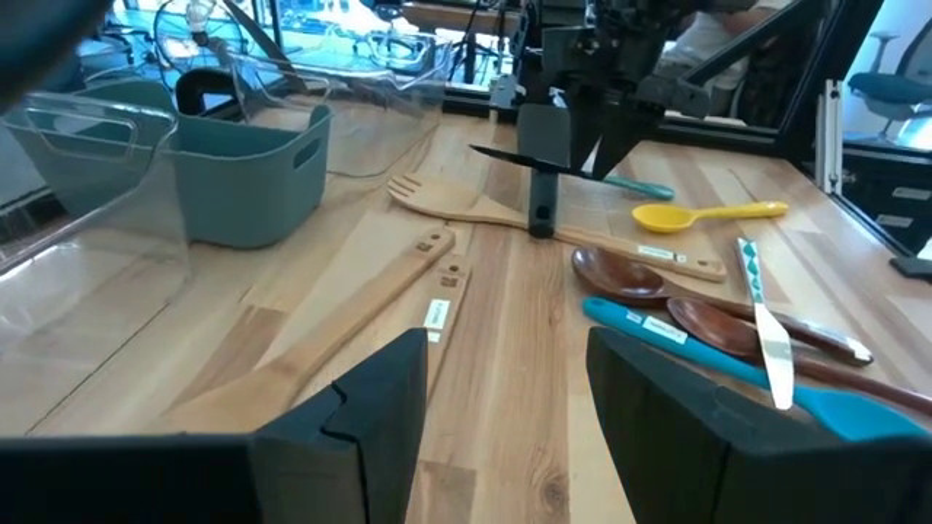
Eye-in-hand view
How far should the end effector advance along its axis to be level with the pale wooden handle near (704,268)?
10.7 inches.

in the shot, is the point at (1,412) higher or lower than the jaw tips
Lower.

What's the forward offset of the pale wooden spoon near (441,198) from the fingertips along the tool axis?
14.0 inches.

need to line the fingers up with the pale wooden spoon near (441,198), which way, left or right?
Left.

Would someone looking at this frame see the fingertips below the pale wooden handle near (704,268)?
Yes.

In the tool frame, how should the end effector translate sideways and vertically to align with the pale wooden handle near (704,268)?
7.3 inches to the right and 3.1 inches down.

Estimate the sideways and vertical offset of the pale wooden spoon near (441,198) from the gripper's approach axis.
1.5 inches to the left and 1.5 inches down.

